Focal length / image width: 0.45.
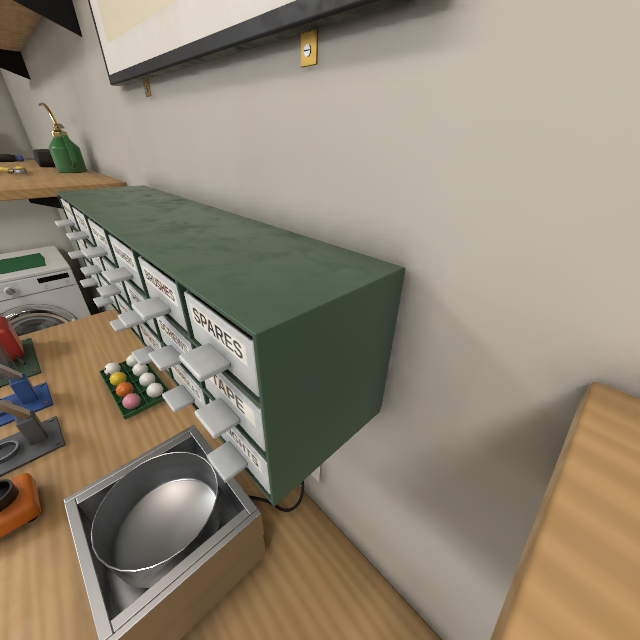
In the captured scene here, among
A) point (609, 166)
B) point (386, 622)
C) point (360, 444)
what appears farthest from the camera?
point (386, 622)

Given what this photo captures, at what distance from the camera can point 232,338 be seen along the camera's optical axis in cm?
21.1

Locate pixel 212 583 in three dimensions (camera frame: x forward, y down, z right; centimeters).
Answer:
(45.7, 39.8, -16.2)

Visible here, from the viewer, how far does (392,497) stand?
43.2cm

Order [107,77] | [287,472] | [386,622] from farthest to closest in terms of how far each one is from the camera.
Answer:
[107,77]
[386,622]
[287,472]

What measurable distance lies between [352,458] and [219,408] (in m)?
0.283

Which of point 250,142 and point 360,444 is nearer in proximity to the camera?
point 250,142

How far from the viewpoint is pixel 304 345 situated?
0.710 feet

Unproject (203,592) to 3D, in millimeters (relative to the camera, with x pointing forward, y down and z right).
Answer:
(448, 404, -173)

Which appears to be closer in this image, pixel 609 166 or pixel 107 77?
pixel 609 166

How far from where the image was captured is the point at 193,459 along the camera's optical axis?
0.558 metres

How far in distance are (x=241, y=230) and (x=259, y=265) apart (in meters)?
0.126

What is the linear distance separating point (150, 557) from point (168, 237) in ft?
1.626

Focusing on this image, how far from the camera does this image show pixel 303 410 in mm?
249

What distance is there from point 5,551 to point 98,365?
54.8cm

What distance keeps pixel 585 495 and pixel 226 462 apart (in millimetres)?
268

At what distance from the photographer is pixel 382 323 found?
28.9 centimetres

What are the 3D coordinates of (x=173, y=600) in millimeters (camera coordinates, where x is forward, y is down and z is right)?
(403, 374, -195)

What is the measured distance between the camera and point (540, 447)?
0.830ft

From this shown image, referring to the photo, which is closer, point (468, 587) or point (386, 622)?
point (468, 587)

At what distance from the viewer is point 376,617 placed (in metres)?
0.486

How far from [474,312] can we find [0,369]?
1.095 metres

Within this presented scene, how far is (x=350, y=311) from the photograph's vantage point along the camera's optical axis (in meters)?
0.242
